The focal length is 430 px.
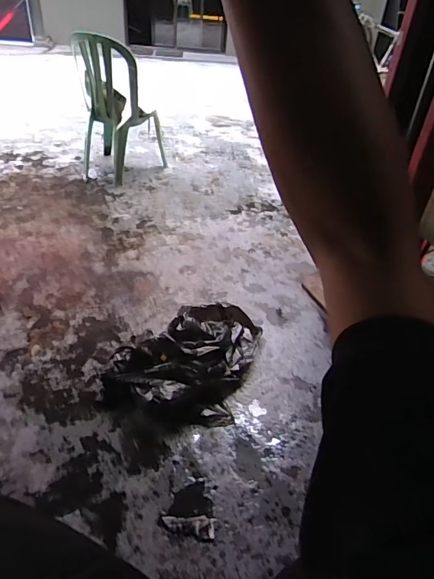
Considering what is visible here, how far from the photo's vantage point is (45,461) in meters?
1.21

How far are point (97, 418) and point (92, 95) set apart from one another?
179.7 centimetres

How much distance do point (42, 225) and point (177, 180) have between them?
880 mm

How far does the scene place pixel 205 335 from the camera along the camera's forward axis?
1438mm

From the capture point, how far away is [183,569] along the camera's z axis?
1029 mm

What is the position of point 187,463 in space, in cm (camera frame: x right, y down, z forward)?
(-8.7, 50.6, 123.7)

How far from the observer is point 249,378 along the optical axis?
4.937 ft

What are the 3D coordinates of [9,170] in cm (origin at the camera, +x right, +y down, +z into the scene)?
(-125.6, -71.6, 254.1)

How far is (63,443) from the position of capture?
1.26 metres

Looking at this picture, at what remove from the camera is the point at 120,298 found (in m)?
1.75

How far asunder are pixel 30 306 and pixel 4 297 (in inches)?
4.94

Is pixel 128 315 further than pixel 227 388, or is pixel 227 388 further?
pixel 128 315

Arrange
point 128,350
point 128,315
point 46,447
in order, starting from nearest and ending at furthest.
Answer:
point 46,447 < point 128,350 < point 128,315

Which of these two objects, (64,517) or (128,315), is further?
(128,315)

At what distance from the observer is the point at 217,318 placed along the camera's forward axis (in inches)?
63.32

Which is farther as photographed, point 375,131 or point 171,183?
point 171,183

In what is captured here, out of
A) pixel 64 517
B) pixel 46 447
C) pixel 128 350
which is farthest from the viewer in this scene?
pixel 128 350

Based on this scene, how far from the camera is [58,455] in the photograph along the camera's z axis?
1.23 metres

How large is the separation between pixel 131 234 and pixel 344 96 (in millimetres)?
1961

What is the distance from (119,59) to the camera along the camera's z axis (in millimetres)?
2174

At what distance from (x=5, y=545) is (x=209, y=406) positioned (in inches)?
32.72

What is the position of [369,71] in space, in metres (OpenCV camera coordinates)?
(0.089, -0.127, 0.250)

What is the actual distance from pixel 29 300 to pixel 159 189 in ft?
3.69
